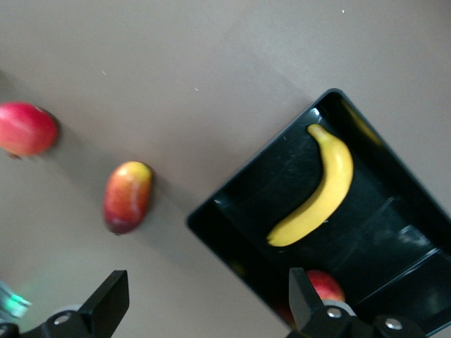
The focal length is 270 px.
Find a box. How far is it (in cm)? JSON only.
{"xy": [394, 233], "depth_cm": 41.8}
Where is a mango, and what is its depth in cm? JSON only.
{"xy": [128, 196], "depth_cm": 40.8}
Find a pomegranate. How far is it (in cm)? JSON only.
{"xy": [27, 128], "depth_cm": 38.9}
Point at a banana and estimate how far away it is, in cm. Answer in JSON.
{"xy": [318, 189], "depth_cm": 40.6}
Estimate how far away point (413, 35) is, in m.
0.356
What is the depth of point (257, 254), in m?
0.445
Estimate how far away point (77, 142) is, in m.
0.444
